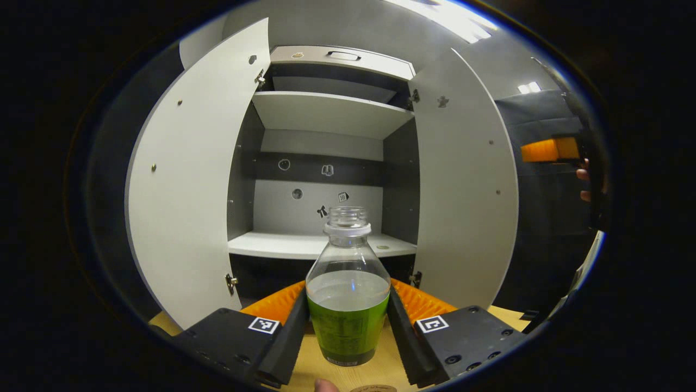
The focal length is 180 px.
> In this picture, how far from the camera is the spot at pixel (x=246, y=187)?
19 inches
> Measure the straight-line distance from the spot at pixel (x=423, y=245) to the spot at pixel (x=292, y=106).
23 inches
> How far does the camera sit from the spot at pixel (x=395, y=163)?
24 inches
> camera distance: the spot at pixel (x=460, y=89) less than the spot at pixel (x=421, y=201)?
yes
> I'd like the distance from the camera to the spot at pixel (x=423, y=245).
15 inches
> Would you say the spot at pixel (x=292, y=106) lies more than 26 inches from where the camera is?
no
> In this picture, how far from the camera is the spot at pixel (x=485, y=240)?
9 inches
